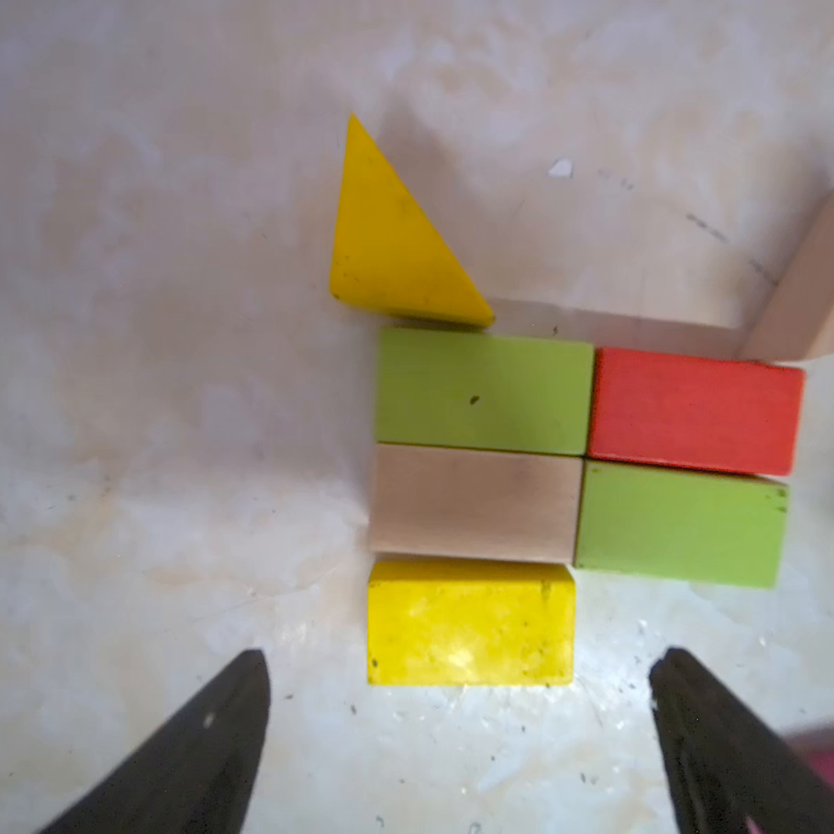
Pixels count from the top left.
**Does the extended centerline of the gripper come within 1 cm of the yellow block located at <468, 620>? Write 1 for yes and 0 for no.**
0

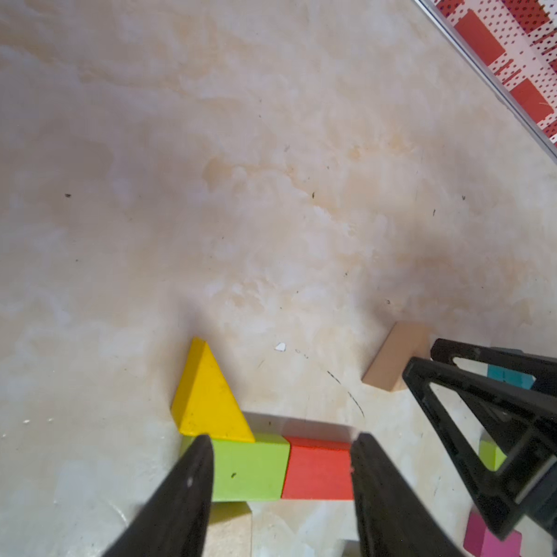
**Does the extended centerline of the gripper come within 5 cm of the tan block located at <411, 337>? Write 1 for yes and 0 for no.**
0

